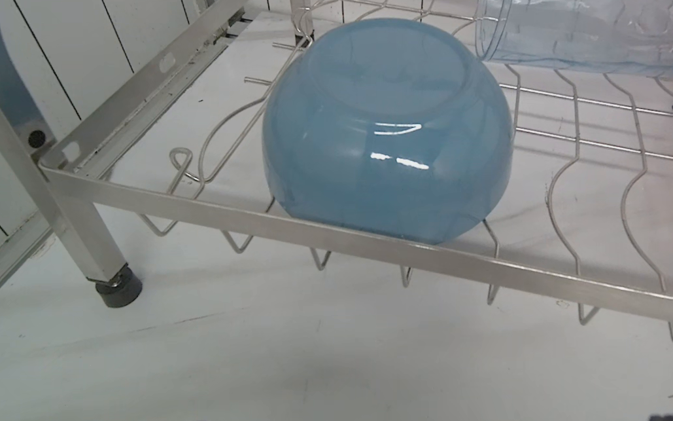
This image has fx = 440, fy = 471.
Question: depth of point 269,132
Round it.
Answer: 18 cm.

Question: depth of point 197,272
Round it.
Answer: 23 cm.

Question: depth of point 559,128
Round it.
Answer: 27 cm.

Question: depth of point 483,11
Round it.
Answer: 23 cm.

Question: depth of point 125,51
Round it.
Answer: 36 cm.

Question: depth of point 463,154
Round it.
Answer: 16 cm.

